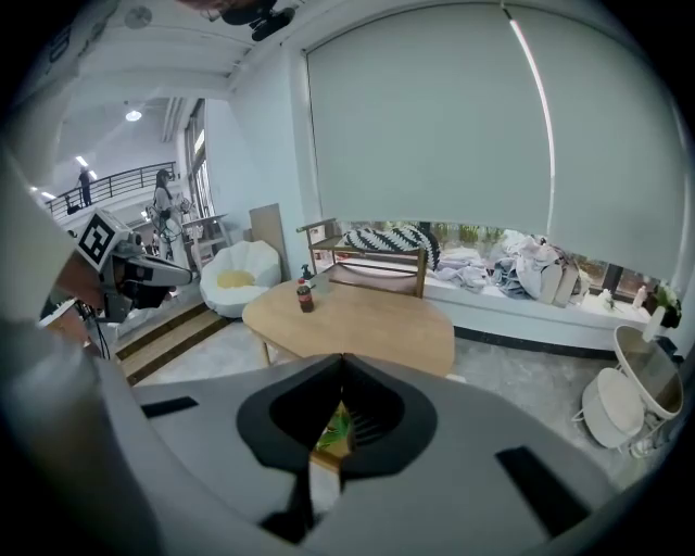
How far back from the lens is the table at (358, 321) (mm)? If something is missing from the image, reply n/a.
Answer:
648 millimetres
